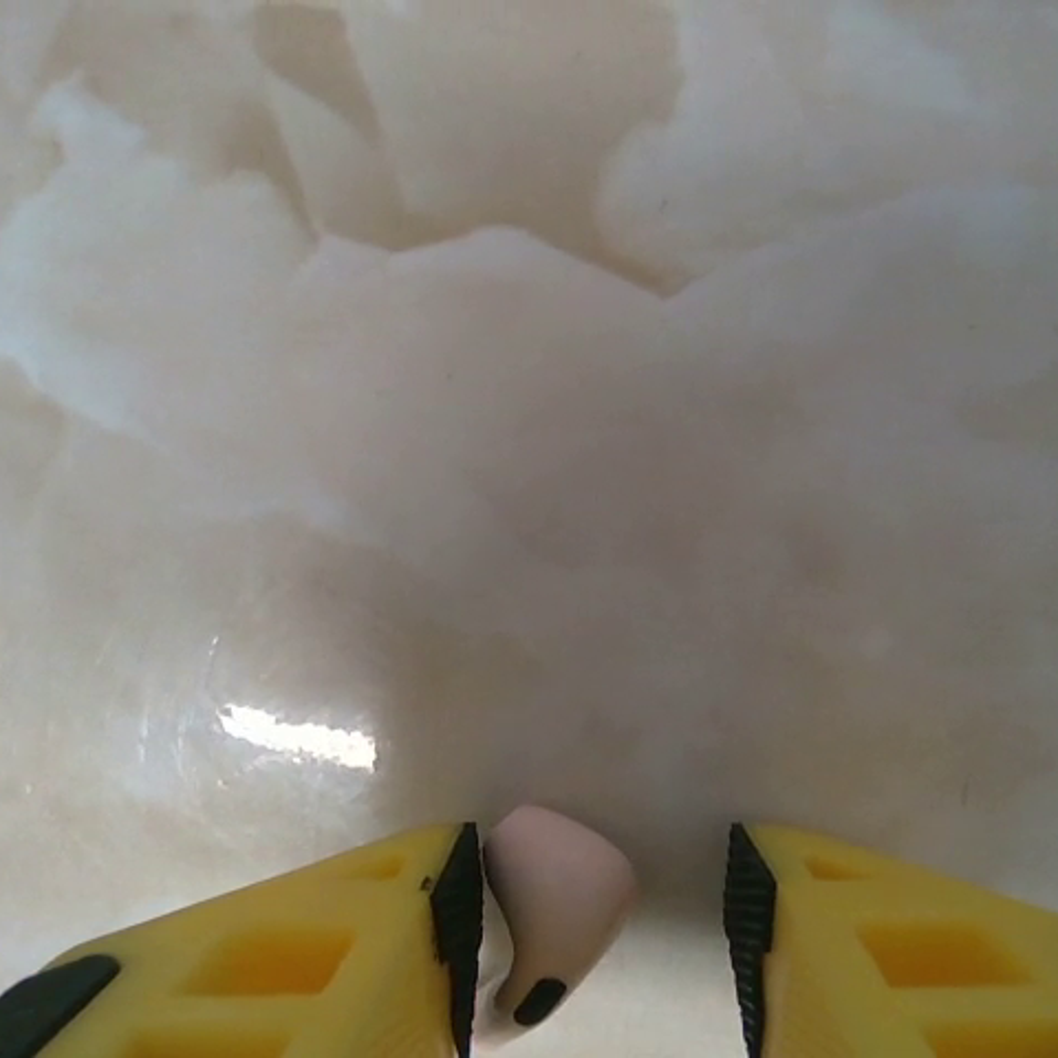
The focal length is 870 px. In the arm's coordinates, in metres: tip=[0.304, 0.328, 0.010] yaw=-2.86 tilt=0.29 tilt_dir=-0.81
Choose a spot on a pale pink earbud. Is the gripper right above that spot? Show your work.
Pale pink earbud: at (560, 880)
Where the gripper would land: (608, 865)
Error right in the image ~ -0.004 m
Error up in the image ~ 0.000 m
Image right, in the arm's axes = (cos(yaw), sin(yaw)) = (cos(-2.86), sin(-2.86)) = (-0.961, -0.278)
Image up, in the arm's axes = (-sin(yaw), cos(yaw)) = (0.278, -0.961)
Move = error right * image right + error up * image up = -0.004 * (-0.961, -0.278) + 0.000 * (0.278, -0.961) = (0.004, 0.001) m
New position = tip + move = (0.304, 0.328) + (0.004, 0.001) = (0.308, 0.329) m
Distance to move = sqrt(0.004**2 + 0.001**2) = 0.004 m
Lined up (within 0.02 m)? 0.004 < 0.02, so yes
